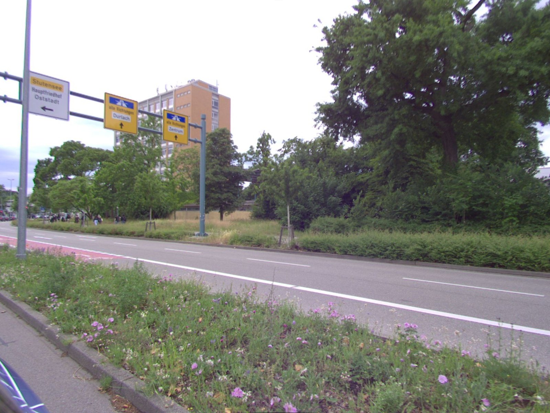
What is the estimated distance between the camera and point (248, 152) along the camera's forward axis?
41.5m

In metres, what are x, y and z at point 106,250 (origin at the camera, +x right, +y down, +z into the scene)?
(-7.84, 1.99, 16.12)

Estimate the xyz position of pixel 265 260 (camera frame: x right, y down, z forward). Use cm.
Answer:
(-33, 191, 1260)

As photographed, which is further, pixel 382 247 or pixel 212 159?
pixel 212 159

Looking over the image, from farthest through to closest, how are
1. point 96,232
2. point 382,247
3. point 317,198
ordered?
point 96,232
point 317,198
point 382,247

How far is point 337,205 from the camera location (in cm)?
2861

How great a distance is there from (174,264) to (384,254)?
7.37 metres

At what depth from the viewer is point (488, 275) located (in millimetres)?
9330

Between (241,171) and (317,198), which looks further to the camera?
(241,171)

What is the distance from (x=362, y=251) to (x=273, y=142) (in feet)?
102

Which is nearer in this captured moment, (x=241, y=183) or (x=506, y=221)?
(x=506, y=221)

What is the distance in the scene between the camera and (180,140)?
20.4m

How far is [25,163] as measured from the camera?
1002cm

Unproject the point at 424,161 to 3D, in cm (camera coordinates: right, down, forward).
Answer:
(1265, -370, 2886)

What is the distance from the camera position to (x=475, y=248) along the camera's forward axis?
1062 cm

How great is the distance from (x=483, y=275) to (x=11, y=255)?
575 inches

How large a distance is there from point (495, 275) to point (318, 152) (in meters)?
31.2

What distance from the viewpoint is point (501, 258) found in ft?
33.2

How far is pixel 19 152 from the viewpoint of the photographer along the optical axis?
32.7 ft

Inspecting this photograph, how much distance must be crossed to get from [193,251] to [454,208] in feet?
43.6

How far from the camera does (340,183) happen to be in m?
33.1

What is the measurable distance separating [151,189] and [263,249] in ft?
44.3

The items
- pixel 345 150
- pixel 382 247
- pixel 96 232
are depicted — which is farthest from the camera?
pixel 345 150
